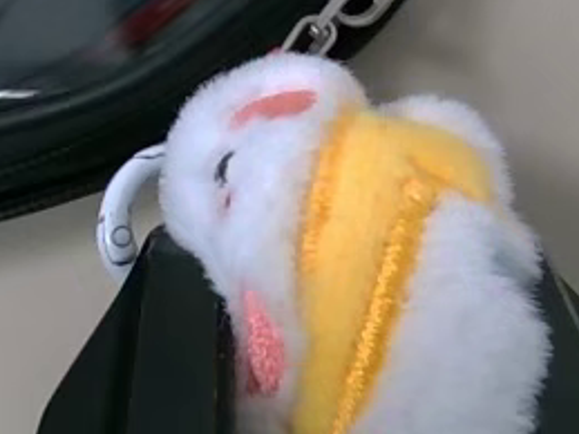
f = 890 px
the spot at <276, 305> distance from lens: 7 centimeters
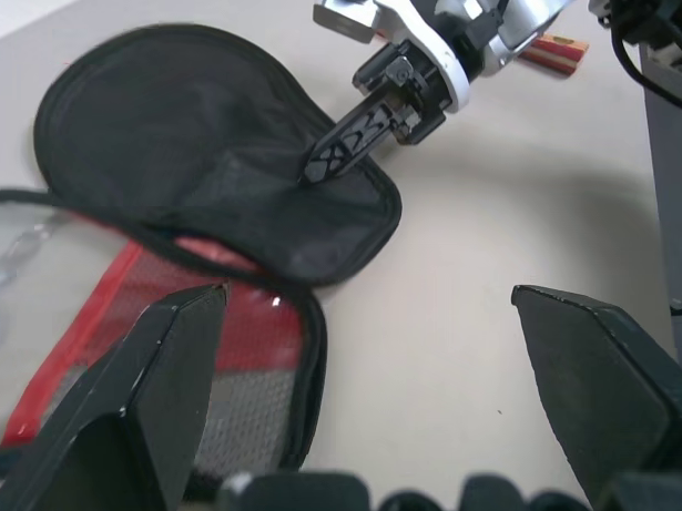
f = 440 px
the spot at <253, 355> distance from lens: 22 centimeters
